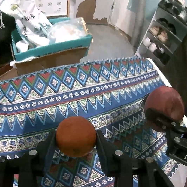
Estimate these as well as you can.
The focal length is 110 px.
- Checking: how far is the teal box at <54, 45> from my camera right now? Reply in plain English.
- The estimated depth of the teal box at <54, 45> from the camera is 14.8 in.
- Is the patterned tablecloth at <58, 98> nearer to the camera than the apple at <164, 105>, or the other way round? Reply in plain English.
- Comparing the apple at <164, 105> with the patterned tablecloth at <58, 98>, the nearer to the camera is the apple.
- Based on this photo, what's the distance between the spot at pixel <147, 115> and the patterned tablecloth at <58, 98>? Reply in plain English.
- The patterned tablecloth at <58, 98> lies at a distance from the spot at pixel <147, 115> of about 7.3 in.
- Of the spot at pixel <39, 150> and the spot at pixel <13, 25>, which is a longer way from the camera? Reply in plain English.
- Between the spot at pixel <39, 150> and the spot at pixel <13, 25>, the more distant from the lens is the spot at pixel <13, 25>.
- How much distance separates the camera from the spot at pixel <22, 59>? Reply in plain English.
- From the look of it, the spot at pixel <22, 59> is 13.0 in from the camera.
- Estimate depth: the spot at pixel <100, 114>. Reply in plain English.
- The picture puts the spot at pixel <100, 114> at a depth of 9.8 in.
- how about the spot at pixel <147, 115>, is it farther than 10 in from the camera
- no
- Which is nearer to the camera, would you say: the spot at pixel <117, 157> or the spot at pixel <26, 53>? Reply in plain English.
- Between the spot at pixel <117, 157> and the spot at pixel <26, 53>, the one more in the foreground is the spot at pixel <117, 157>.
